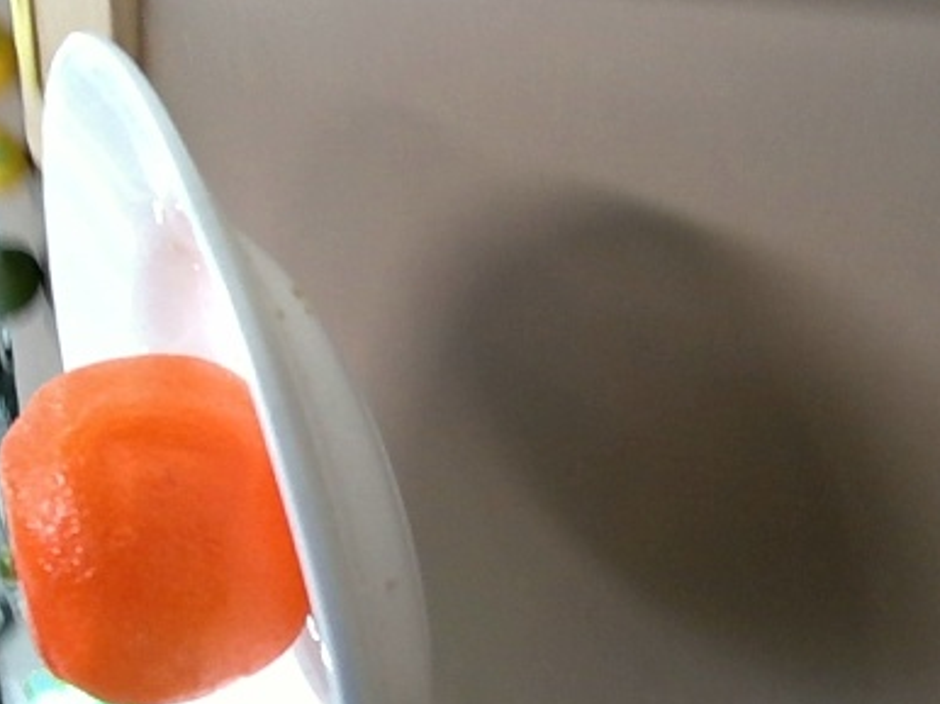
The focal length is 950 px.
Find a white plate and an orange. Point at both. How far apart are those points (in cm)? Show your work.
White plate: pixel (154, 276), depth ≈ 23.6 cm
Orange: pixel (159, 573), depth ≈ 17.1 cm
Offset across the image ≈ 7.0 cm
Depth offset = 23.6 - 17.1 = 6.5 cm
Straight-line distance = √(offset across the image² + depth offset²) = √(7.0² + 6.5²) = 9.6 cm
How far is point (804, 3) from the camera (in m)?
0.161
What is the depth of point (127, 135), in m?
0.208
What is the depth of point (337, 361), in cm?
16.9
